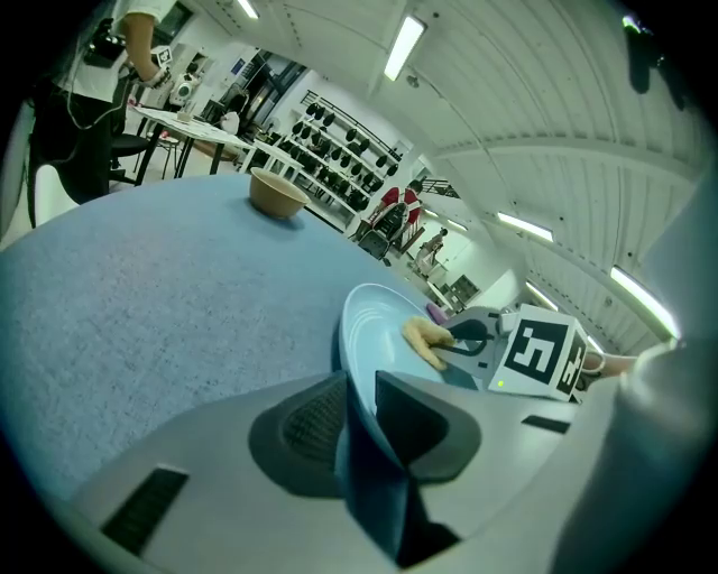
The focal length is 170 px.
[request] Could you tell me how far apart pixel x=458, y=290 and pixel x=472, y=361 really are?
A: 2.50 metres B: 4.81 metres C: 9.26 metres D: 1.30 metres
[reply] B
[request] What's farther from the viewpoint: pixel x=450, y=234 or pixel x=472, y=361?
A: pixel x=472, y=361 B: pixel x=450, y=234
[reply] B
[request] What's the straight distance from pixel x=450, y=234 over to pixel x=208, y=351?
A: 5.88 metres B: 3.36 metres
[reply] A
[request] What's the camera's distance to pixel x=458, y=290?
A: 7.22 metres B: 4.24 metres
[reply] B
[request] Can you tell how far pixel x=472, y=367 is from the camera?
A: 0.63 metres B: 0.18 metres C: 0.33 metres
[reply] B
